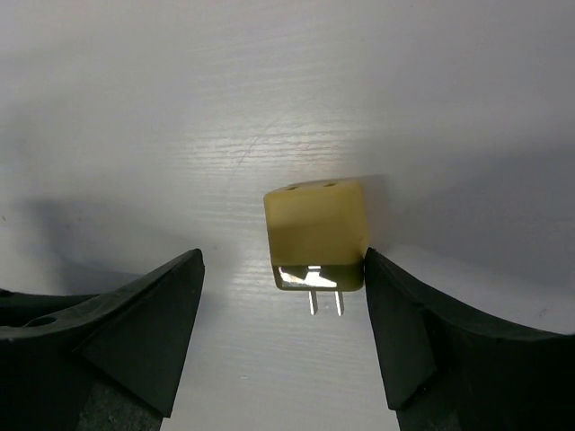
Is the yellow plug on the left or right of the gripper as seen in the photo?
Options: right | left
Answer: right
